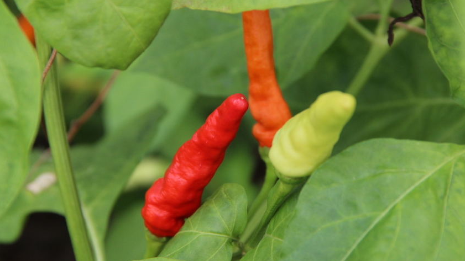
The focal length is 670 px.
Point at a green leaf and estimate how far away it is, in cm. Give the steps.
Location: (223, 51)
Endpoints: (135, 63), (341, 28)
Size in pixels = sqrt((341 - 135)^2 + (63 - 28)^2) = 209 px
True size ≈ 6.1 cm
Depth = focal length * true size / size in pixels = 670 * 6.1 / 209 = 19.6 cm
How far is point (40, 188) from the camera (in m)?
0.23
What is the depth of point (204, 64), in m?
0.20
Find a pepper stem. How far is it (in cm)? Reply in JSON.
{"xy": [64, 166], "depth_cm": 16.0}
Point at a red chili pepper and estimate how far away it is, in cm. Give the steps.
Location: (192, 169)
Endpoints: (151, 233), (242, 95)
Size in pixels = sqrt((242 - 151)^2 + (233 - 95)^2) = 165 px
True size ≈ 3.8 cm
Depth = focal length * true size / size in pixels = 670 * 3.8 / 165 = 15.4 cm
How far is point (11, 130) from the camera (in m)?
0.14
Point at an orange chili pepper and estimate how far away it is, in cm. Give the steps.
Location: (263, 78)
Endpoints: (254, 11), (270, 145)
Size in pixels = sqrt((270 - 254)^2 + (145 - 11)^2) = 135 px
True size ≈ 3.1 cm
Depth = focal length * true size / size in pixels = 670 * 3.1 / 135 = 15.4 cm
